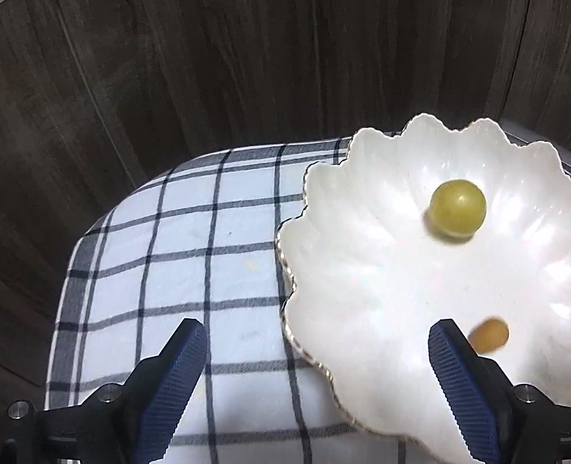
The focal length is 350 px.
What's the length of the vector from the white scalloped dish at x=378, y=277 to the checked cloth at x=208, y=277? A rough figure will do. Reply in plain English. They're about 140 mm apart.
How far from the spot at pixel x=136, y=379 is the green grape at x=457, y=209? A rough figure will do. Reply in plain English. I'd say 245 mm.
How far does the checked cloth at x=208, y=277 lie from the point of view of this shot? A rough figure will do. Reply in plain English. Looks like 288 mm.
What's the range from the camera to the white scalloped dish at x=378, y=277? A rough figure will do. Reply in plain English. I'd estimate 265 mm.
Give me the range from the camera to the small orange fruit at x=489, y=336. A rough figure will do. Reply in plain English. Depth: 199 mm.
Is the spot at pixel x=97, y=24 set back farther from the camera than the green grape at x=457, y=209? Yes or no? Yes.
Depth check: is the spot at pixel x=101, y=60 in front of the spot at pixel x=136, y=379 from the camera's point of view? Yes or no? No.
Could you estimate how much farther the spot at pixel x=361, y=83 is from the camera than the spot at pixel x=328, y=262? A rough figure will do. Reply in plain English. The spot at pixel x=361, y=83 sits 372 mm further back.
